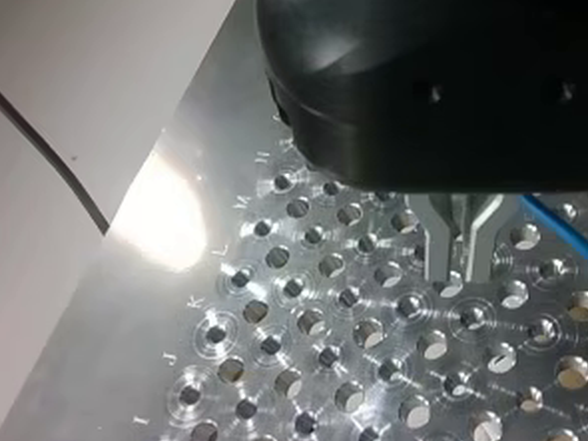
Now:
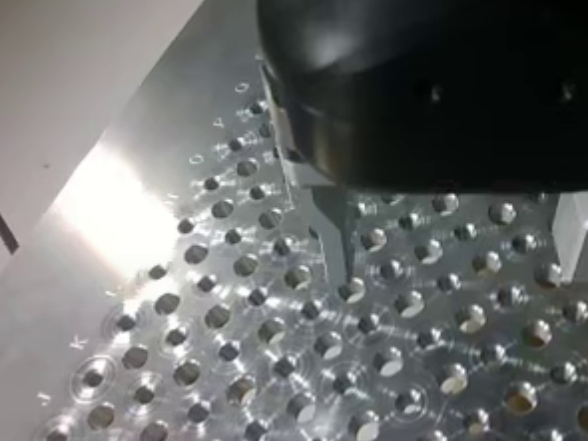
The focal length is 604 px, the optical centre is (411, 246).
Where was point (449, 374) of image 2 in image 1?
[496, 352]
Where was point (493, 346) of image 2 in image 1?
[539, 320]
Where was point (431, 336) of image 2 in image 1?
[474, 315]
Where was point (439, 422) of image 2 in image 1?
[491, 402]
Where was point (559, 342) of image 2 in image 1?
out of view
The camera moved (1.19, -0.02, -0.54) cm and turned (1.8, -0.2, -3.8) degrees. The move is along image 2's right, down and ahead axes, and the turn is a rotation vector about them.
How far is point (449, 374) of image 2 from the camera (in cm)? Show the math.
In image 1: (496, 352)
Lens distortion: small
Without the rotation = (496, 352) rotated by (-1.8, 0.2, 3.8) degrees = (491, 377)
Shift in x = 491 − 449 = 42 px
Pixels from centre = 491 − 411 = 80 px
Depth = (focal length × move right − pixels from centre × move ahead) / shift = (604 × 1.19 − 80 × (-0.54)) / 42 = (718.76 − (-43.2)) / 42 = 761.96 / 42 = 18.1 cm
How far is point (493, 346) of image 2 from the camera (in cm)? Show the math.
In image 1: (539, 320)
Lens distortion: small
Without the rotation = (539, 320) rotated by (-1.8, 0.2, 3.8) degrees = (536, 348)
Shift in x = 536 − 493 = 43 px
Pixels from centre = 536 − 411 = 125 px
Depth = (focal length × move right − pixels from centre × move ahead) / shift = (604 × 1.19 − 125 × (-0.54)) / 43 = (718.76 − (-67.5)) / 43 = 786.26 / 43 = 18.3 cm
